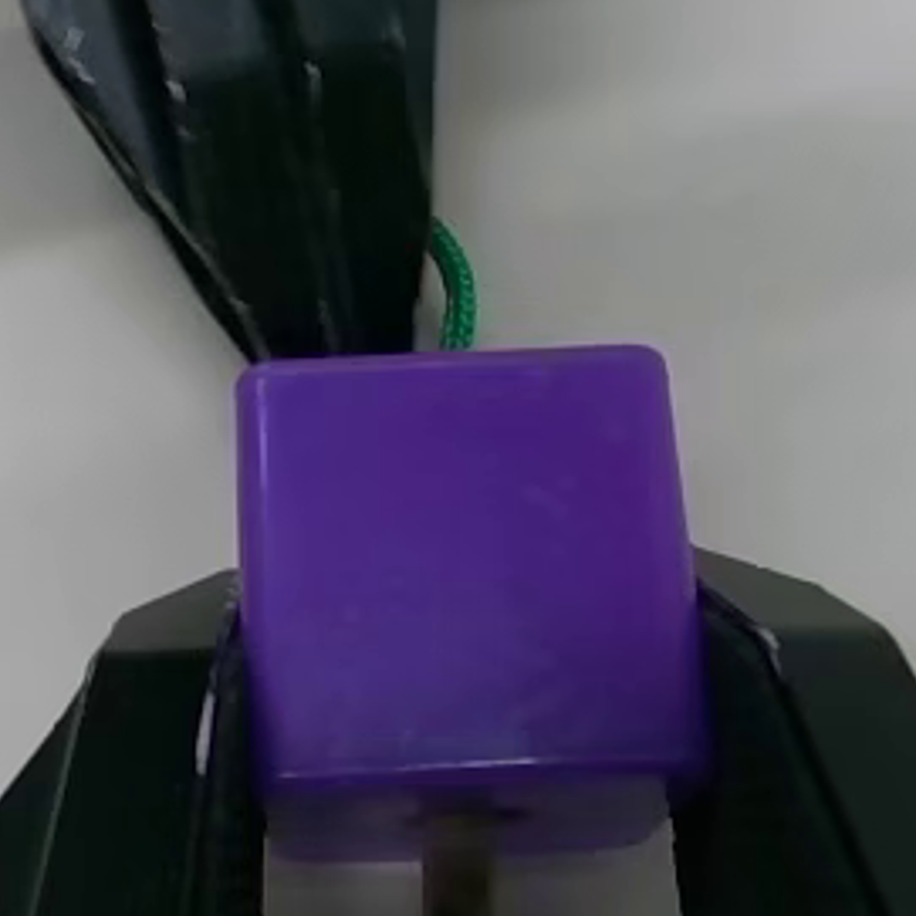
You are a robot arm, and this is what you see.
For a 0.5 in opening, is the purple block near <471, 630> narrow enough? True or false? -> false
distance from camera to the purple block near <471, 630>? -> 79 mm
